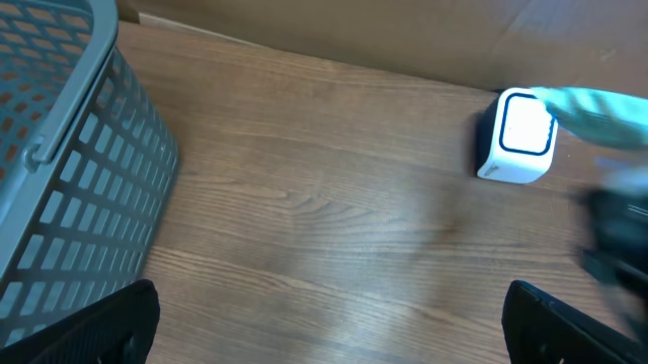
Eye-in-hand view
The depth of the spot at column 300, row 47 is 59 centimetres.
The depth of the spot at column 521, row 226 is 50 centimetres.
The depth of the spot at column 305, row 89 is 57 centimetres.
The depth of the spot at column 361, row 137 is 54 centimetres.
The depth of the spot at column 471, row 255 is 49 centimetres.
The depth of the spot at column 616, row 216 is 17 centimetres.
